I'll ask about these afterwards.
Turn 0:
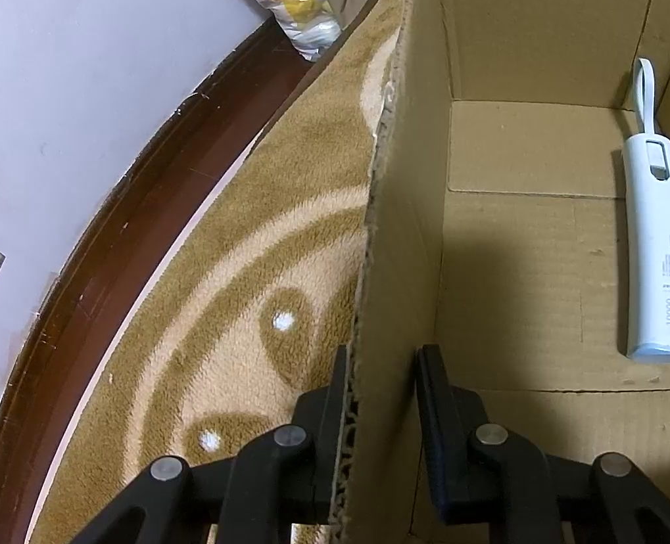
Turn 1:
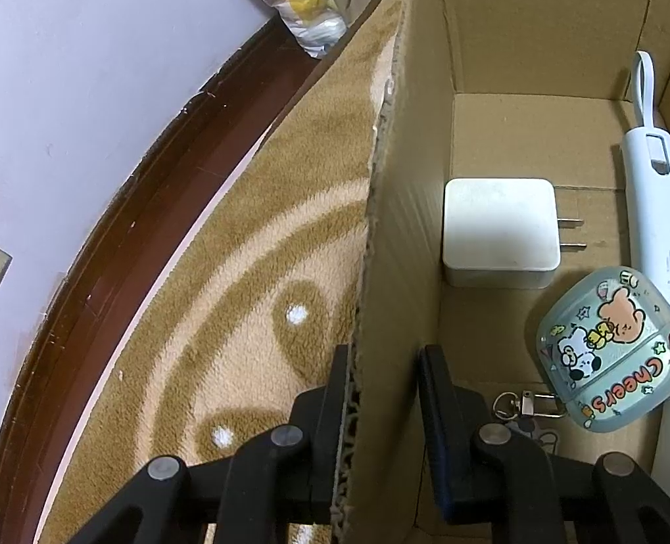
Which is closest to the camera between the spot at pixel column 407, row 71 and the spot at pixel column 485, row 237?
The spot at pixel column 407, row 71
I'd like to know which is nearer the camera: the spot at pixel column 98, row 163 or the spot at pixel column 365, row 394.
The spot at pixel column 365, row 394
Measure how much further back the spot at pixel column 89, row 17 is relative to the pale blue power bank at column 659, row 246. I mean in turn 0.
48.5 cm
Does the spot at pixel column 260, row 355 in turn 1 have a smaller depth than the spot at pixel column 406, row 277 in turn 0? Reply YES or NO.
NO
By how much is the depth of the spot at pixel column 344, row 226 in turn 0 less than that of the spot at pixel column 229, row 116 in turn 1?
80.0 cm
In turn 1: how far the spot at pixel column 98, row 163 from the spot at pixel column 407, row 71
95.0 cm
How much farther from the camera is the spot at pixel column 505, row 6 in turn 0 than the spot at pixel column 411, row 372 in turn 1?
3.8 cm
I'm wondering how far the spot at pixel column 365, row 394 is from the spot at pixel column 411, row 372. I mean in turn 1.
4.1 cm
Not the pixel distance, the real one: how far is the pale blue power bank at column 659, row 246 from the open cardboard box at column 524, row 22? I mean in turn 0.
12.5 cm
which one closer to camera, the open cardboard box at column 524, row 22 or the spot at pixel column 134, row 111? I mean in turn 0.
The open cardboard box at column 524, row 22
